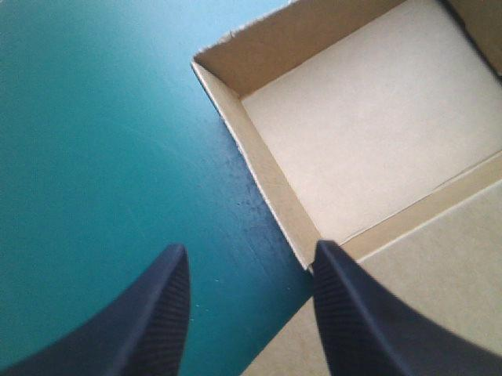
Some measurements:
Query: Would the box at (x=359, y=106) remain out ahead of the end effector after it moves 0.18 metres forward? Answer yes or no.
Result: yes
Query: How far left or right should I steer the arm to line up with the box? Use m.
Result: 0.111 to the right
